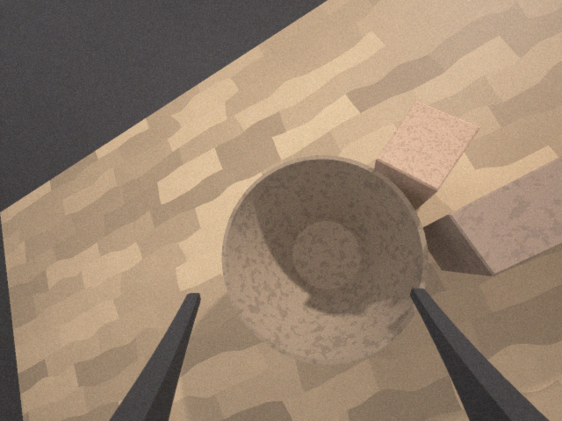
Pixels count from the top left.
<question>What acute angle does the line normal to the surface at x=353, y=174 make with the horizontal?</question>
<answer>Approximately 24 degrees.</answer>
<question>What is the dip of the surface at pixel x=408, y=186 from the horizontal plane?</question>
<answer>Approximately 90 degrees.</answer>
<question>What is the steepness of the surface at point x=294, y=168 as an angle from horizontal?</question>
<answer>Approximately 68 degrees.</answer>
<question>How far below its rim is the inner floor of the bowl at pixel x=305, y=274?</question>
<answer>Approximately 5 cm.</answer>
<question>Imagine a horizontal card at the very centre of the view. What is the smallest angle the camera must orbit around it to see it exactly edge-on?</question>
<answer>Approximately 71 degrees.</answer>
